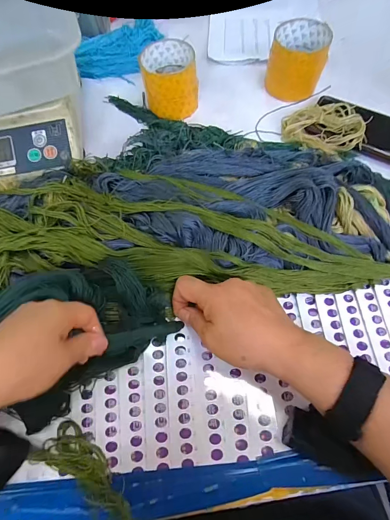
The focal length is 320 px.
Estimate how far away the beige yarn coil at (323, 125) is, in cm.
45.8
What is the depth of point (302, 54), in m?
0.456
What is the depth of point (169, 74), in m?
0.453
